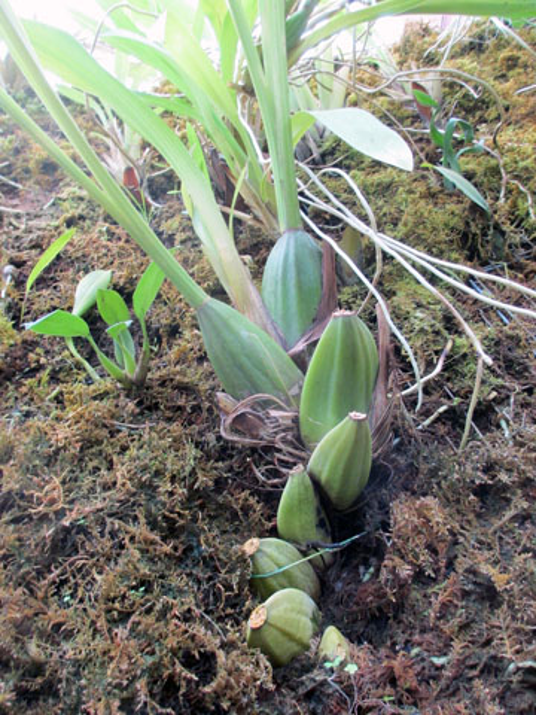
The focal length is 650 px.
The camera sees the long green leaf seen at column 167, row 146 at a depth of 15.2 inches.
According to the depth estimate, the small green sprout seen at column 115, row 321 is 15.8 inches from the camera.
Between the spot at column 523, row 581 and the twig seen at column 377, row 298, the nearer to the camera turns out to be the spot at column 523, row 581.
